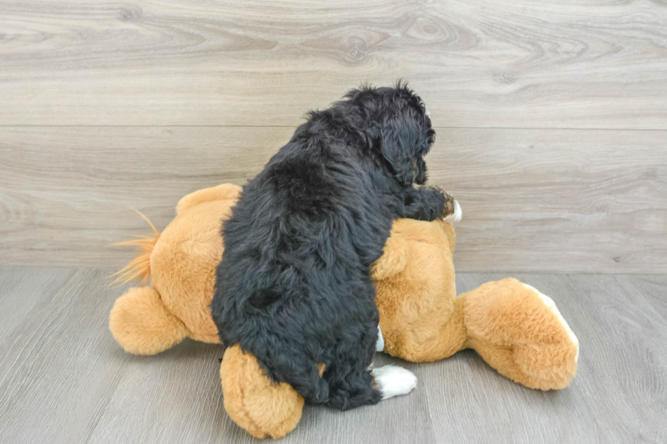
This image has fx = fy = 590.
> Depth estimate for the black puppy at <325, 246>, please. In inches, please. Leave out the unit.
22.0
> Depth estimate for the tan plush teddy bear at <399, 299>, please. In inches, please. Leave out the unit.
24.8
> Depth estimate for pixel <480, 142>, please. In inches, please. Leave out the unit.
31.5
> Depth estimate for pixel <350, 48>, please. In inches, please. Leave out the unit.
29.8
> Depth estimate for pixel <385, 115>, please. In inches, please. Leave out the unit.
24.5
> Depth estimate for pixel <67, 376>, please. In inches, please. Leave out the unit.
27.0
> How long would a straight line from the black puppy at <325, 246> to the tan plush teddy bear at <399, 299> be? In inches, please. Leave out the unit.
4.7
